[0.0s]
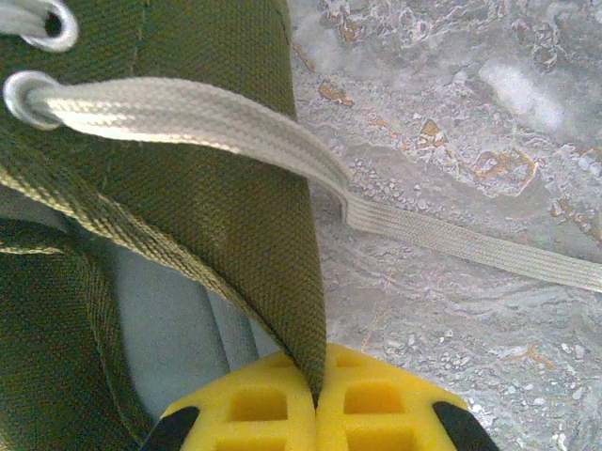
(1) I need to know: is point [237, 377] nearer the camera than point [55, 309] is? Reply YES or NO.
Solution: YES
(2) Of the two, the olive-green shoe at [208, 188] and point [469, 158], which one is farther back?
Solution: point [469, 158]
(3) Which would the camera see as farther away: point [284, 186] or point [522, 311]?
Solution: point [522, 311]
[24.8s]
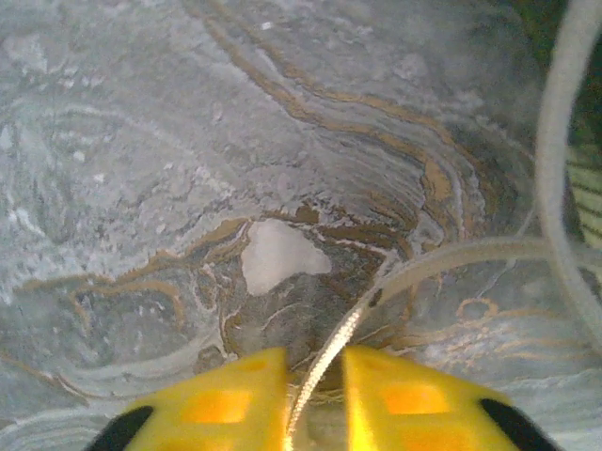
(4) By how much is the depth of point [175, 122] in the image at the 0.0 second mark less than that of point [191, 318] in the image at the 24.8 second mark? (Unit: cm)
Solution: 2.4
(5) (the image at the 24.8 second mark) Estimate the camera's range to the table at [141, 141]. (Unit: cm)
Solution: 8.8
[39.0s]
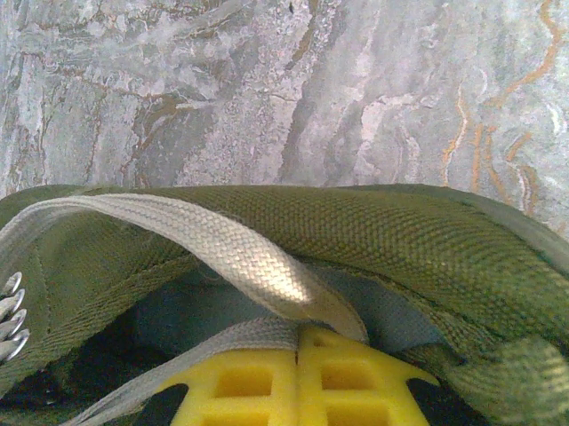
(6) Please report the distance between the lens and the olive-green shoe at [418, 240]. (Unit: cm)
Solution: 6.0
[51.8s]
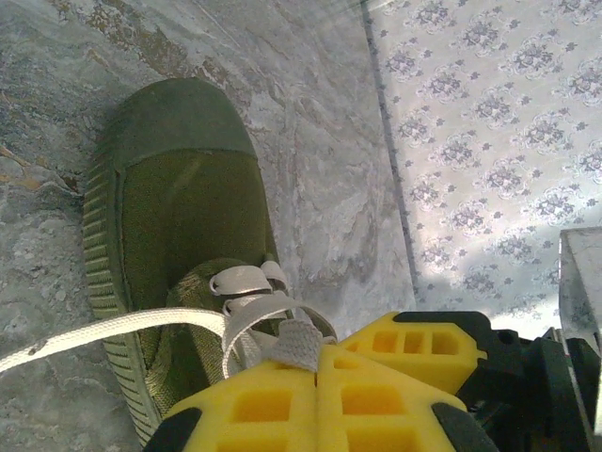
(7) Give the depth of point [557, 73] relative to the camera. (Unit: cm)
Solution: 54.6
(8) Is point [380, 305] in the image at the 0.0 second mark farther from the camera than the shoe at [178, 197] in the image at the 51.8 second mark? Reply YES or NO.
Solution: NO
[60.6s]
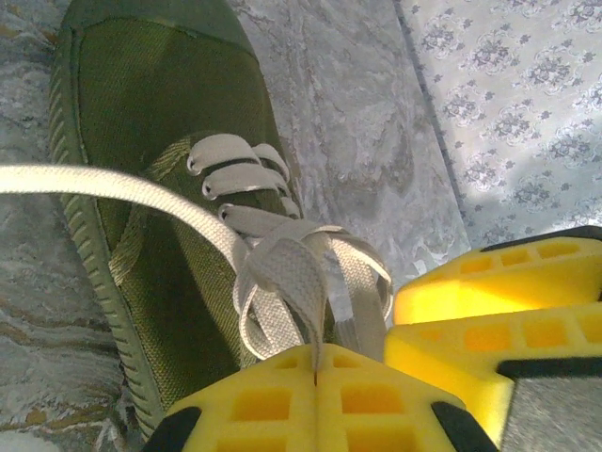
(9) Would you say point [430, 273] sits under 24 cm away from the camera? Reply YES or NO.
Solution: YES
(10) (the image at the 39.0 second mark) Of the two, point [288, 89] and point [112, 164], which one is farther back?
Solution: point [112, 164]
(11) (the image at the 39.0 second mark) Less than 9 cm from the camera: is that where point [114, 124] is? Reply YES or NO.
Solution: NO
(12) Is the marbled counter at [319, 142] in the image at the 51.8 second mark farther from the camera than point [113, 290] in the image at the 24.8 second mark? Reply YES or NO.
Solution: YES
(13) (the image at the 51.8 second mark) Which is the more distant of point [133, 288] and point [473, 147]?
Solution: point [473, 147]
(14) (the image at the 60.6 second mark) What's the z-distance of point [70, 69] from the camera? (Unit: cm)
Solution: 11.6
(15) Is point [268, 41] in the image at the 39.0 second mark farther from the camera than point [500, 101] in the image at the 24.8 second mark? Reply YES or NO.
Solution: YES
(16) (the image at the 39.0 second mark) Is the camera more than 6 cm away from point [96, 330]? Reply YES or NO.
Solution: YES
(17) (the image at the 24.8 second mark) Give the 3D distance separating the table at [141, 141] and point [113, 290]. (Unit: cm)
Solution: 3.8
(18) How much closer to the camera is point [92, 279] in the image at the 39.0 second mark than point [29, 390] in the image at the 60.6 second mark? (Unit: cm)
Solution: 3.3
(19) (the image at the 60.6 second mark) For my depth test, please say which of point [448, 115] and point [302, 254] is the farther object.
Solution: point [448, 115]
